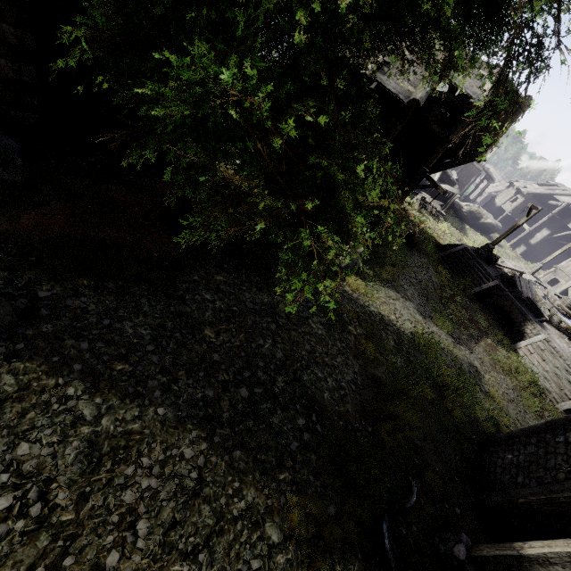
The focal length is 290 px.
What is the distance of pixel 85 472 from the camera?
4363mm

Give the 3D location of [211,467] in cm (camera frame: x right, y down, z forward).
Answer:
(-135, 333, 524)

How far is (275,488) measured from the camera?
551 centimetres

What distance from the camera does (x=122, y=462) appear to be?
466 centimetres

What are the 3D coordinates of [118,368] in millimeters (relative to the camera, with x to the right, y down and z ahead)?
(-3312, 1634, 5652)

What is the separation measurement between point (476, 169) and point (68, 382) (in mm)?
50010

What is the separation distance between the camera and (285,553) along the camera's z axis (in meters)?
4.91

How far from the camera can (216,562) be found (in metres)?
4.38

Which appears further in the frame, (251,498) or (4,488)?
(251,498)

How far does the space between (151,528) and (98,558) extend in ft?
2.20

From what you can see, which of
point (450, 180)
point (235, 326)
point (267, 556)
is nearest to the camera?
point (267, 556)

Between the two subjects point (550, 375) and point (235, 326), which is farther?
point (550, 375)

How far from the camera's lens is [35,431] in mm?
4414

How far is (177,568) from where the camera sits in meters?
4.13

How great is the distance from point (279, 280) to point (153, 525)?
7.42 meters

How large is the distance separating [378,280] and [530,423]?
960 centimetres

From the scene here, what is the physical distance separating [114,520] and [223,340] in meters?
3.88

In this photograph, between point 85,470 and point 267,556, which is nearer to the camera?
point 85,470

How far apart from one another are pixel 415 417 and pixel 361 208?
8600mm

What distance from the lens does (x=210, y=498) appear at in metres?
4.91

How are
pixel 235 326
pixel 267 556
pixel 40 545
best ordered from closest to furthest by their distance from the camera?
pixel 40 545 → pixel 267 556 → pixel 235 326

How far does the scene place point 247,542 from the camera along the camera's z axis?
187 inches

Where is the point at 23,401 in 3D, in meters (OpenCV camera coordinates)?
(-4.22, 1.86, 4.60)
